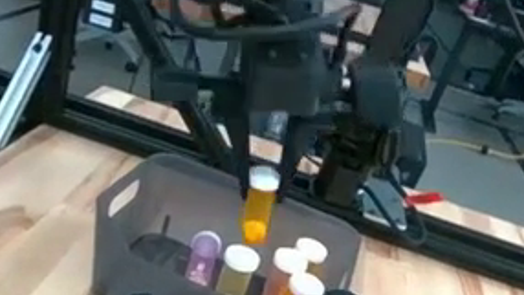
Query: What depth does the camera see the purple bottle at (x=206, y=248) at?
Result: 524 mm
